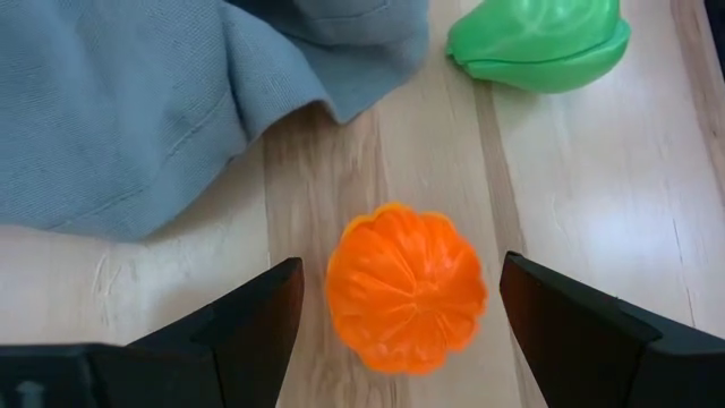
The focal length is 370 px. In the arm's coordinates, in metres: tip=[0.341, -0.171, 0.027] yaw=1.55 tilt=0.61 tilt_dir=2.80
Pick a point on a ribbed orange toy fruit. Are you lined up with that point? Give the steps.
Ribbed orange toy fruit: at (406, 290)
Spot straight below the gripper: (399, 271)
Gap right in the image ≈ 0.001 m
Gap up in the image ≈ -0.006 m
Image right, in the arm's axes = (cos(yaw), sin(yaw)) = (cos(1.55), sin(1.55)) = (0.021, 1.000)
Image up, in the arm's axes = (-sin(yaw), cos(yaw)) = (-1.000, 0.021)
Move = gap right × image right + gap up × image up = 0.001 × (0.021, 1.000) + (-0.006) × (-1.000, 0.021) = (0.006, 0.001) m
Goal = tip + move = (0.341, -0.171) + (0.006, 0.001) = (0.347, -0.170) m
Length of the move = √(0.006² + 0.001²) = 0.006 m
Lined up (within 0.02 m)? 0.006 < 0.02, so yes
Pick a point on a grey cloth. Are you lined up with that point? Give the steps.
Grey cloth: at (147, 83)
Spot straight below the gripper: (399, 271)
Gap right in the image ≈ -0.069 m
Gap up in the image ≈ 0.046 m
Image right, in the arm's axes = (cos(yaw), sin(yaw)) = (cos(1.55), sin(1.55)) = (0.021, 1.000)
Image up, in the arm's axes = (-sin(yaw), cos(yaw)) = (-1.000, 0.021)
Move = gap right × image right + gap up × image up = -0.069 × (0.021, 1.000) + 0.046 × (-1.000, 0.021) = (-0.047, -0.068) m
Goal = tip + move = (0.341, -0.171) + (-0.047, -0.068) = (0.294, -0.239) m
Length of the move = √((-0.047)² + (-0.068)²) = 0.083 m
Lined up (within 0.02 m)? 0.083 ≥ 0.02, so no
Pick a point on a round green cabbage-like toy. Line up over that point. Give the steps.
Round green cabbage-like toy: at (539, 45)
Spot straight below the gripper: (399, 271)
Gap right in the image ≈ 0.050 m
Gap up in the image ≈ 0.078 m
Image right, in the arm's axes = (cos(yaw), sin(yaw)) = (cos(1.55), sin(1.55)) = (0.021, 1.000)
Image up, in the arm's axes = (-sin(yaw), cos(yaw)) = (-1.000, 0.021)
Move = gap right × image right + gap up × image up = 0.050 × (0.021, 1.000) + 0.078 × (-1.000, 0.021) = (-0.077, 0.052) m
Goal = tip + move = (0.341, -0.171) + (-0.077, 0.052) = (0.264, -0.119) m
Length of the move = √((-0.077)² + 0.052²) = 0.093 m
Lined up already (within 0.02 m)? 0.093 ≥ 0.02, so no
